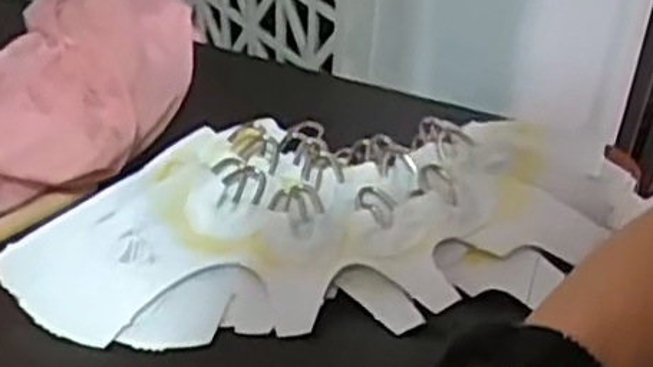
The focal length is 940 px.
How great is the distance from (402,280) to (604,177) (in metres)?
0.119

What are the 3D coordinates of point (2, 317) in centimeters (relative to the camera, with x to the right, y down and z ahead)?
(-12.9, 5.3, 37.2)

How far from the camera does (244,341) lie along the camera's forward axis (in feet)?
1.244

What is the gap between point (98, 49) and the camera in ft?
1.534

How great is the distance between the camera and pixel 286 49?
29.01 inches

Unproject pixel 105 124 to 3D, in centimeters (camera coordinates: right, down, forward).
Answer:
(-10.0, -2.7, 43.1)

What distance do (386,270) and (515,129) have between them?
92 millimetres

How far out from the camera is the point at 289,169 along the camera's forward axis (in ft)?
1.406

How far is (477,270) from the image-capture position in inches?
15.95

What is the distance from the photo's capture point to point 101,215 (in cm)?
38.4

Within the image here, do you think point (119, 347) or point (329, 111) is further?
point (329, 111)

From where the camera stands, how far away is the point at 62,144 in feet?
1.302

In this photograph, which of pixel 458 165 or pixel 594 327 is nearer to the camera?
pixel 594 327

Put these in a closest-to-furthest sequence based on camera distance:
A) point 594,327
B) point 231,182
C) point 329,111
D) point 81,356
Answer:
point 594,327 → point 81,356 → point 231,182 → point 329,111

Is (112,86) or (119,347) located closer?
(119,347)

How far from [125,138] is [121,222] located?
0.059 m

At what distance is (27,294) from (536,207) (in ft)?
0.709

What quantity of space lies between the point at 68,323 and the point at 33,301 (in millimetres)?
16

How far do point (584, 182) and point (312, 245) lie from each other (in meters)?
0.132

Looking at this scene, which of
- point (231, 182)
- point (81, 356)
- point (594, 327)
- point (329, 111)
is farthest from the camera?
point (329, 111)

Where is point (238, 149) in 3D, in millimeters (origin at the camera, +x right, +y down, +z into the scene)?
(-40, -15, 429)

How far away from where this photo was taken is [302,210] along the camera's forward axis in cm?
41.0

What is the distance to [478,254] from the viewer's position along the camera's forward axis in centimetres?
40.6
